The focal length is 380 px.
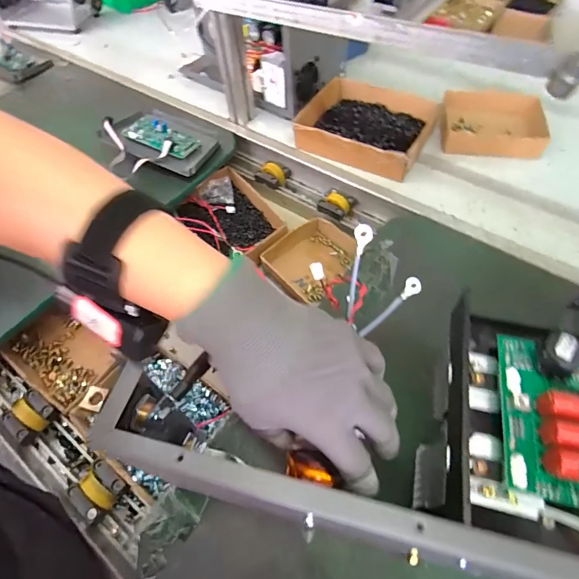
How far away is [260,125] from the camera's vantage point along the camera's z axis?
2.707 feet

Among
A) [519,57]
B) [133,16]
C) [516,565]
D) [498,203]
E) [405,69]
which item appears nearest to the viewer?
[516,565]

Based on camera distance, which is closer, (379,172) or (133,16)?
(379,172)

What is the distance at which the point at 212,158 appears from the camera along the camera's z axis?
72.4cm

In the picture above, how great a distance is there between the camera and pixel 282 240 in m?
0.700

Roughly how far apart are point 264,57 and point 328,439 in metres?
0.743

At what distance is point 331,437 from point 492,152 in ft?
2.210

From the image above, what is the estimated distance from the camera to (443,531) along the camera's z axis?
0.209 m

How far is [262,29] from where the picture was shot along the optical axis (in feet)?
2.373

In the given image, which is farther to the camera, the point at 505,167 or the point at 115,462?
the point at 505,167

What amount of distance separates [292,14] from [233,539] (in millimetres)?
652

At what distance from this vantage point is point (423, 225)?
619 mm

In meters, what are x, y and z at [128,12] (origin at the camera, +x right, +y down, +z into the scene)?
(-0.494, -0.852, 1.173)

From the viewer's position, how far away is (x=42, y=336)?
0.621 m

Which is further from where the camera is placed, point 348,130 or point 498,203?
point 348,130

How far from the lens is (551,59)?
38.4 cm

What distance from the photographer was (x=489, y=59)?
1.362 feet

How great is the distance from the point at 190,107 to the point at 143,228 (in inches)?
29.77

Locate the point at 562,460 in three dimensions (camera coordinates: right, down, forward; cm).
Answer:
(17.0, 10.7, 23.8)

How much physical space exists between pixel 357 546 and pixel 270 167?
24.89 inches

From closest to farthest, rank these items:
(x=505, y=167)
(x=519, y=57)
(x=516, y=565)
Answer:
(x=516, y=565), (x=519, y=57), (x=505, y=167)

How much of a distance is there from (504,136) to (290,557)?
0.719 meters

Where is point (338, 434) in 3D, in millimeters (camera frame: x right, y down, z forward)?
(30, 87, 228)
